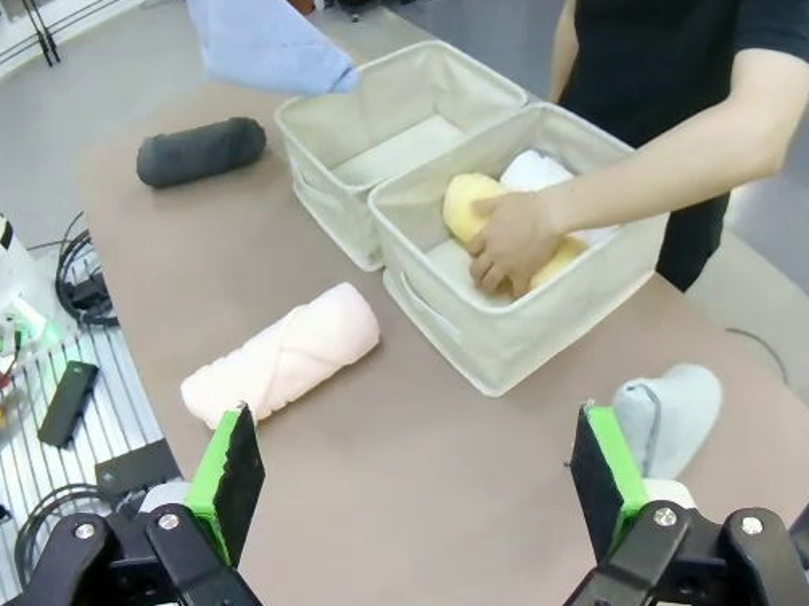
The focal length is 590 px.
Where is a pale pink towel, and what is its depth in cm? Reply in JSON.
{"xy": [324, 336], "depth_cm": 60.1}
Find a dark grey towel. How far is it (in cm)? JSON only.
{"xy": [187, 156], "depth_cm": 85.3}
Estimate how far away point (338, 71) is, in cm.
59.9
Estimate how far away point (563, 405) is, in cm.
59.1
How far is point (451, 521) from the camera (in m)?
0.527
